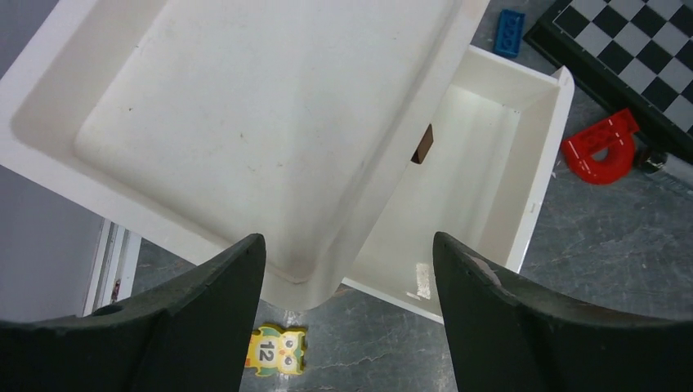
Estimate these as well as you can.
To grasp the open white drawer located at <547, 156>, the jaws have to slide right.
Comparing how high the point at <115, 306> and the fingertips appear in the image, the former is lower.
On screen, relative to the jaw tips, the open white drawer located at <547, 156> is higher.
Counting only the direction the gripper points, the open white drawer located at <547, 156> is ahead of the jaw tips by 14.3 cm.
